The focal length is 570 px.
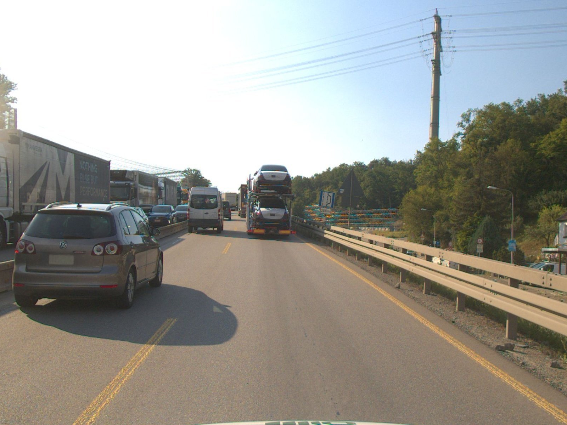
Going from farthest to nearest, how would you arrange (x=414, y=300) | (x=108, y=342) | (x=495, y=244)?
(x=495, y=244) → (x=414, y=300) → (x=108, y=342)

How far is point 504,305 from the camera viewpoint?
23.7 ft

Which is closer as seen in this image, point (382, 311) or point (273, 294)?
point (382, 311)

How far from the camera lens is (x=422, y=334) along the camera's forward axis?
7383mm

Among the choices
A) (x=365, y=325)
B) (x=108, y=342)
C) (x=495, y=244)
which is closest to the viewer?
(x=108, y=342)

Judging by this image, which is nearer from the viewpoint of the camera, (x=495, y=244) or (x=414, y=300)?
(x=414, y=300)

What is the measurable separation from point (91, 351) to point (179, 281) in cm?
612

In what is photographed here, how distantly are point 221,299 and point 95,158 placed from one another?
22660mm

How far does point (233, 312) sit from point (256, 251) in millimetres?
12469

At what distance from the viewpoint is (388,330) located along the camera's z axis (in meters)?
7.58

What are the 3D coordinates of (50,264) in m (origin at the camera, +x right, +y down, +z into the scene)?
(-3.10, 0.66, 7.60)

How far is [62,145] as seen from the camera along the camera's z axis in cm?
2500

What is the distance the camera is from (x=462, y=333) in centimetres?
743

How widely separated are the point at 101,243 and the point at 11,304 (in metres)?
1.41

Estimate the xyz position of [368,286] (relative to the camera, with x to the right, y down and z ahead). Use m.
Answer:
(1.79, 1.48, 12.08)

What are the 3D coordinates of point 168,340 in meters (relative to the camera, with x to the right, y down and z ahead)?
(-1.36, 1.45, 6.77)

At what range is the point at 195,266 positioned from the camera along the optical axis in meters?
15.5

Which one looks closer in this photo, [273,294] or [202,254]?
[273,294]

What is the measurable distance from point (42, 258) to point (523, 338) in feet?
21.2

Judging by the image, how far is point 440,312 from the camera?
9067mm

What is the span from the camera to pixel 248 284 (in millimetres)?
11996

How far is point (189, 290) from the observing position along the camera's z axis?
10824 mm

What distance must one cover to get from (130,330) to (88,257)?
118cm
